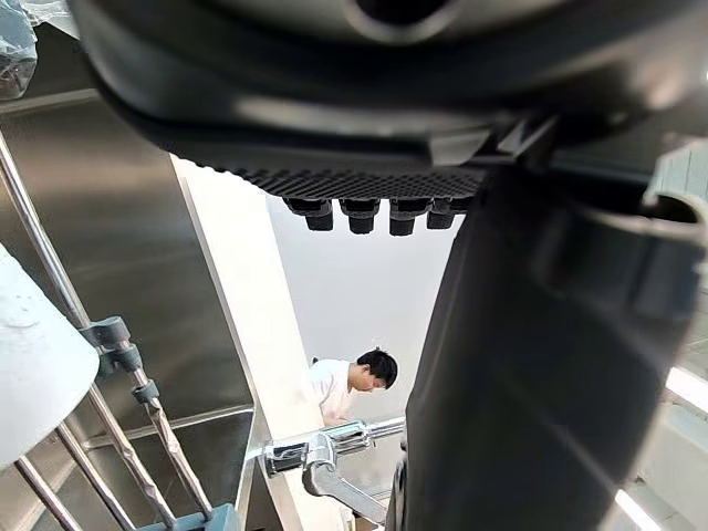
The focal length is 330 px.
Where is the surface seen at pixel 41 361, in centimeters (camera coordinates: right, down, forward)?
(-12.8, 3.1, 12.6)

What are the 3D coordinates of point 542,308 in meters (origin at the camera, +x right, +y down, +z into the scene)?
(0.024, 0.004, 0.045)

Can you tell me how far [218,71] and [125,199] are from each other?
344 millimetres

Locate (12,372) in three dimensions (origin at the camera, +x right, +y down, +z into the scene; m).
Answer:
(-0.132, 0.033, 0.118)

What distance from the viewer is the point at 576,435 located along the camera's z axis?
44 millimetres

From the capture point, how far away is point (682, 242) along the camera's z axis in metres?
0.036

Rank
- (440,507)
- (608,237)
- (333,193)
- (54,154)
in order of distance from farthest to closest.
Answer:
(54,154) > (333,193) > (440,507) > (608,237)

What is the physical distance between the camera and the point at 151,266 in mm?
340

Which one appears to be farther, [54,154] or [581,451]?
[54,154]

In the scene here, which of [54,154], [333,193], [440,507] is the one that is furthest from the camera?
[54,154]

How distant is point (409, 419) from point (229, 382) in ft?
1.386

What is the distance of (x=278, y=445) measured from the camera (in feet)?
1.479

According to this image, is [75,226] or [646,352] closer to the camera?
[646,352]

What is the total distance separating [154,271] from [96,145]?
0.405 feet

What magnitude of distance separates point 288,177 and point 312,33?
35 mm

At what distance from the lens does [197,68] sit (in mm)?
46

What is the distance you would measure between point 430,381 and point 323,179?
4.9 centimetres

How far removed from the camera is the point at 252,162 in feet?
0.205

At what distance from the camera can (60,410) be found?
126 millimetres

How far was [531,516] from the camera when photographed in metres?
0.051

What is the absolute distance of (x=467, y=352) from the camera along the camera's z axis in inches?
2.07

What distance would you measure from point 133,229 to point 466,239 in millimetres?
367
